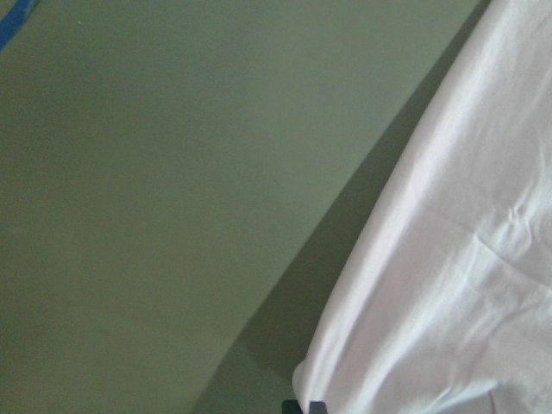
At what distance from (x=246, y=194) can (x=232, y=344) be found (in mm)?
72

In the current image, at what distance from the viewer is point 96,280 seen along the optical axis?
0.628 ft

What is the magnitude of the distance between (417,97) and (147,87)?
5.36 inches

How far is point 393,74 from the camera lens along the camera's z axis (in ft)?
0.669

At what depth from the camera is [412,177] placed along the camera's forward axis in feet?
0.655

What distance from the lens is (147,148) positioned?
19.7 centimetres

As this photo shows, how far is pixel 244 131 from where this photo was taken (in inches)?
7.85

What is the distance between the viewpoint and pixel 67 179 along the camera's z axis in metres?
0.195

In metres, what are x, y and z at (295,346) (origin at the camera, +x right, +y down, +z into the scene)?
(0.009, 0.065, 0.192)

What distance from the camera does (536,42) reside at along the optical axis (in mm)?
207

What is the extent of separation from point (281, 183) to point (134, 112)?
80 millimetres

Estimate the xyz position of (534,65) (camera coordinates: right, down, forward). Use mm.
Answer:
(133, -75, 206)

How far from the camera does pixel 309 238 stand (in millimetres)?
196

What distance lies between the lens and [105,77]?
199 mm

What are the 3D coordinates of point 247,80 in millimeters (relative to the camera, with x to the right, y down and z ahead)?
(-14, -65, 201)

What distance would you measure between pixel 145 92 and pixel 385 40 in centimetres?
12.4

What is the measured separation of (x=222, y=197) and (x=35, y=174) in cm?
9.1

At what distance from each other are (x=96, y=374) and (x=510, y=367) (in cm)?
19.7
